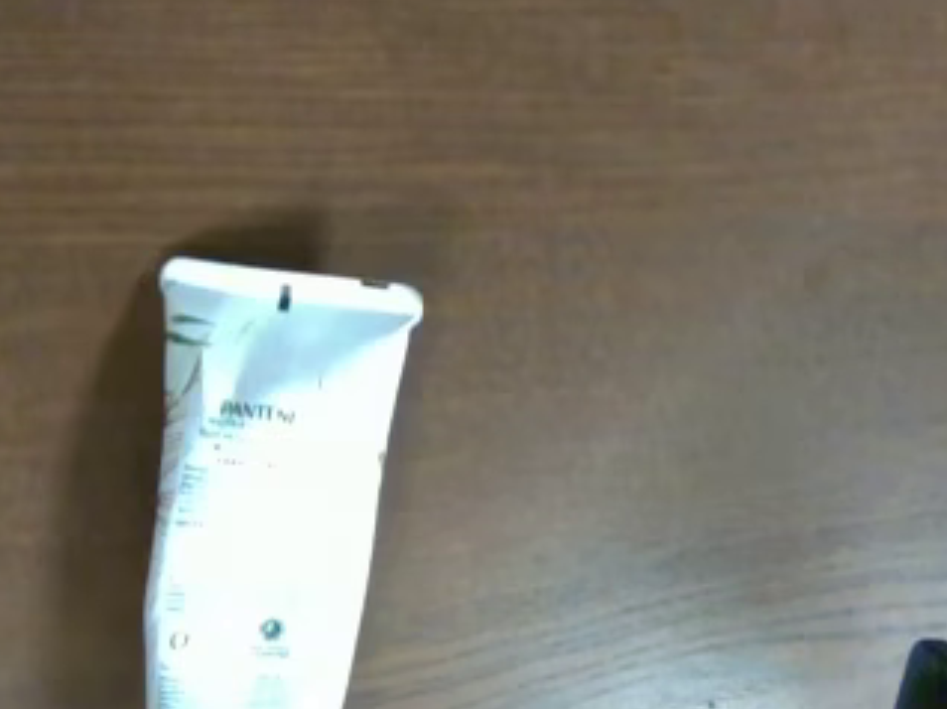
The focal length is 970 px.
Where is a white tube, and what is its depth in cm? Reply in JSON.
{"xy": [287, 341], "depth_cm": 26.8}
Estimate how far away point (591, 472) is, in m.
0.330
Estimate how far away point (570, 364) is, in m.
0.321
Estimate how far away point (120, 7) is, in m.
0.268
